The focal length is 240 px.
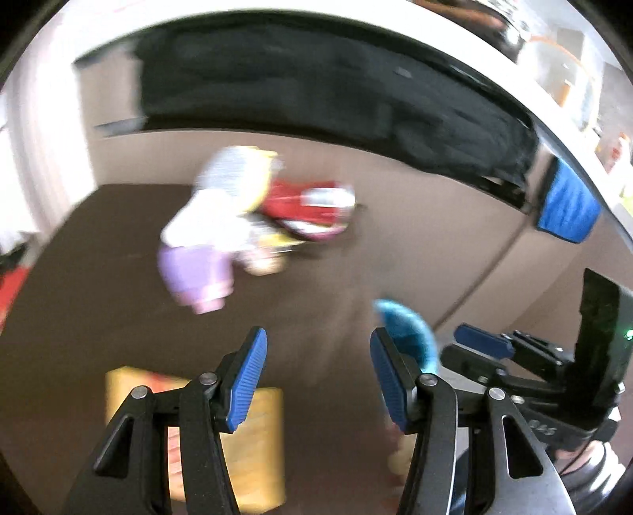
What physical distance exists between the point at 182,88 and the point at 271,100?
0.135 meters

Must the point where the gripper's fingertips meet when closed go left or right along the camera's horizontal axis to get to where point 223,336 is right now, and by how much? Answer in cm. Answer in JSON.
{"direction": "left", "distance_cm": 8.4}

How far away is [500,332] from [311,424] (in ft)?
3.142

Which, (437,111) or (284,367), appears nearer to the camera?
(284,367)

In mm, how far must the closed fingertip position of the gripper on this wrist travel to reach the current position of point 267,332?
98

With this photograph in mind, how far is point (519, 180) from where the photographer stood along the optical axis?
30.9 cm

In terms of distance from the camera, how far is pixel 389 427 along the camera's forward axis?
171 mm

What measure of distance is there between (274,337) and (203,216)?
0.146 m

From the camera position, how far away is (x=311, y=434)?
157 mm

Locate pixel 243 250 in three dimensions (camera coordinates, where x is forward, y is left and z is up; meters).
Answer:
(0.244, 0.077, 0.017)

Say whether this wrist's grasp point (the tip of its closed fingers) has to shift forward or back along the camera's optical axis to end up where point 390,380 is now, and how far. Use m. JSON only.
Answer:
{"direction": "back", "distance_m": 0.046}

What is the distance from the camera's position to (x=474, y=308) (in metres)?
0.615

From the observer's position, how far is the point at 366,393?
19.0cm

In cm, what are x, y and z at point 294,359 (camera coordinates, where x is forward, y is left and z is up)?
(20.0, 2.0, -8.0)

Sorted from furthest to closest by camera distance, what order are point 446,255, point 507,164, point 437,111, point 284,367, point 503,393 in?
1. point 446,255
2. point 507,164
3. point 437,111
4. point 284,367
5. point 503,393

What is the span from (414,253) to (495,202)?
204 millimetres

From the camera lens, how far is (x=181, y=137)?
0.304 m

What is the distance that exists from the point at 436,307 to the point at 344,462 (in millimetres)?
569

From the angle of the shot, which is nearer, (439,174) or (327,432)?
(327,432)

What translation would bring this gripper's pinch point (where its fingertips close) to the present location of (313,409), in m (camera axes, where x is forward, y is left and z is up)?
(0.041, 0.003, -0.080)

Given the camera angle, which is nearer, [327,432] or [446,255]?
[327,432]

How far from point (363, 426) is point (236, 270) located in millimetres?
199

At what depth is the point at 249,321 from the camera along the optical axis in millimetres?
217

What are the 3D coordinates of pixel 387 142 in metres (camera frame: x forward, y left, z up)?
(0.303, -0.099, 0.175)

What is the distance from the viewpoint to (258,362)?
0.102 metres

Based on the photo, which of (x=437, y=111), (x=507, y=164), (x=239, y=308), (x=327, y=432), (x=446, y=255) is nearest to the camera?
(x=327, y=432)

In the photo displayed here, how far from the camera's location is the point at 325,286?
0.262 metres
